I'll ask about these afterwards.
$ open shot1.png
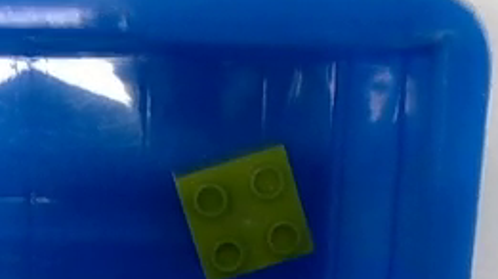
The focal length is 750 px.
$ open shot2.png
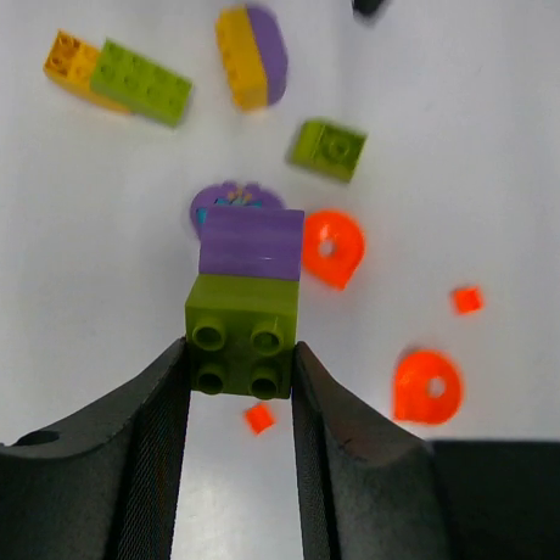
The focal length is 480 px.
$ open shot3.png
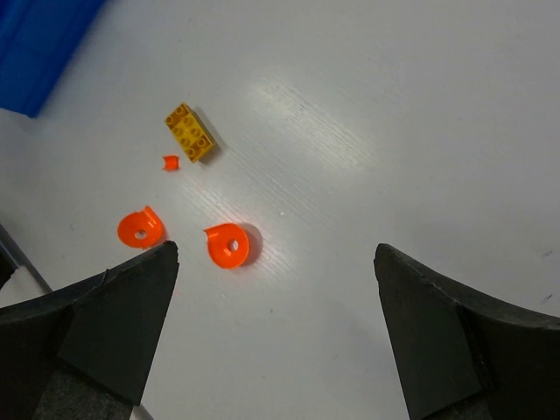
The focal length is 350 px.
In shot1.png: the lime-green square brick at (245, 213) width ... 32mm
